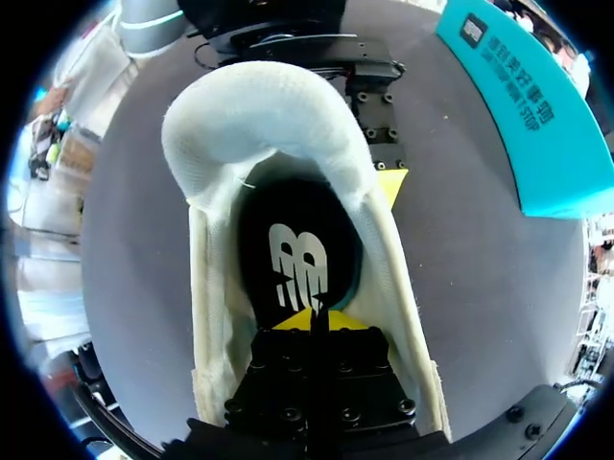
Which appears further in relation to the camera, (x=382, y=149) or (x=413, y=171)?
(x=413, y=171)

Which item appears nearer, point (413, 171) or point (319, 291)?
point (319, 291)

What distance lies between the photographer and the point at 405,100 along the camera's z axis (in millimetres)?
152

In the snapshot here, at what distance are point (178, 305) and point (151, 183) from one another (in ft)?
0.430

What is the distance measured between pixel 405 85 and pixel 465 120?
0.247ft

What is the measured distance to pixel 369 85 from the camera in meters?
0.080

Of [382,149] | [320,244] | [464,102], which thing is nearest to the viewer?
[382,149]

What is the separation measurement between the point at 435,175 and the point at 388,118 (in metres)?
0.085

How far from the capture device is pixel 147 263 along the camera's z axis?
14.5 cm

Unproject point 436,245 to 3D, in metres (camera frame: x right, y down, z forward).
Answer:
(0.090, 0.008, 0.137)

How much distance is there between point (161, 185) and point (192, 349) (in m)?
0.161

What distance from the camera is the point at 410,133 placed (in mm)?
148

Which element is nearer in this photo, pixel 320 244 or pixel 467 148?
pixel 320 244

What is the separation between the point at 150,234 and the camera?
5.82 inches

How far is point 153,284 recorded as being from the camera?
142 millimetres

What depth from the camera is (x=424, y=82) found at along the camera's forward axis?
15.5 centimetres

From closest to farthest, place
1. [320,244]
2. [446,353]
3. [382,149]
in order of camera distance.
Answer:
[382,149], [320,244], [446,353]

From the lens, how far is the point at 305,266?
0.107 meters

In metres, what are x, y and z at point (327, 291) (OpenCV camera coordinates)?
(0.004, 0.031, 0.108)

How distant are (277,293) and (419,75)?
264 mm

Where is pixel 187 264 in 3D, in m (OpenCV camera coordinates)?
(-0.112, 0.025, 0.143)

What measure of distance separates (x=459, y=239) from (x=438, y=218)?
26mm

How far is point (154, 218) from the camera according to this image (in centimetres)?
14.9
